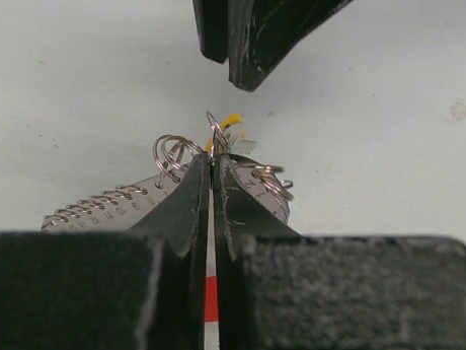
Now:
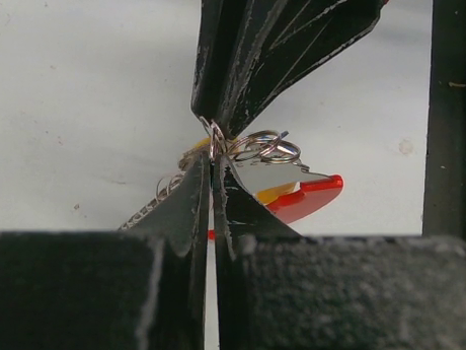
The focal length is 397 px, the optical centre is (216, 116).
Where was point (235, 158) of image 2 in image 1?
moved
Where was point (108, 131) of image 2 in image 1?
[108, 127]
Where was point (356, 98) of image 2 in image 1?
[391, 59]
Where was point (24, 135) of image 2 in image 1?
[17, 141]
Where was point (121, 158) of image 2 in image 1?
[124, 157]
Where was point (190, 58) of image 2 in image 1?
[193, 34]
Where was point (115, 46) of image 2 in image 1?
[108, 30]
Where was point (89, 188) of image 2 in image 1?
[92, 194]
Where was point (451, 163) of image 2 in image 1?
out of view
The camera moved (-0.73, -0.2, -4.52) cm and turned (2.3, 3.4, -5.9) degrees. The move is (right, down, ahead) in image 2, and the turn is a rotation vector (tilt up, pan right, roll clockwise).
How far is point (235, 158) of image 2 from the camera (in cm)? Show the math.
Same point in image 1: it moved, so can't triangulate
Depth ≈ 16.0 cm
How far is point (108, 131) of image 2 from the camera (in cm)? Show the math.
Same point in image 1: (108, 127)
Lens distortion: small
Corrected for the turn = (108, 127) rotated by (-2.3, -3.4, 5.9) degrees = (81, 131)
Parallax in x = 81 - 108 = -27 px
Pixels from centre = 81 - 216 = -135 px
Depth = (focal length · move right - pixels from centre · move ahead) / parallax = (397 · (-0.73) - (-135) · (-4.52)) / (-27) = (-289.81 - 610.2) / (-27) = -900.01 / (-27) = 33.3 cm
